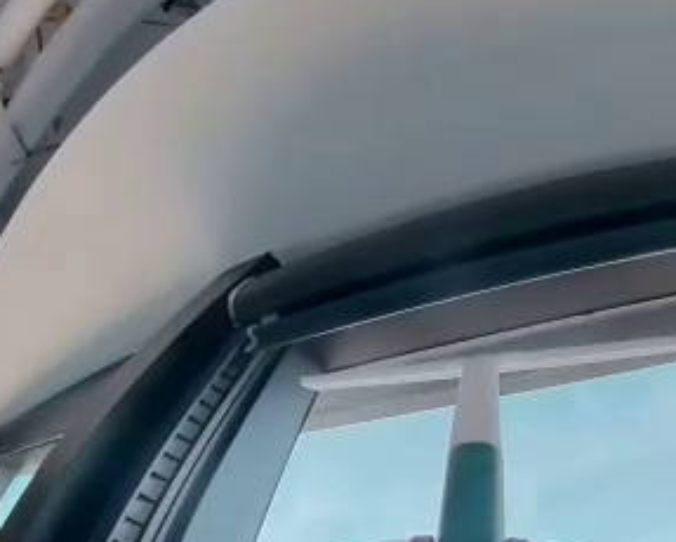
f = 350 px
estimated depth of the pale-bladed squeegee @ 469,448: 10.3 cm.
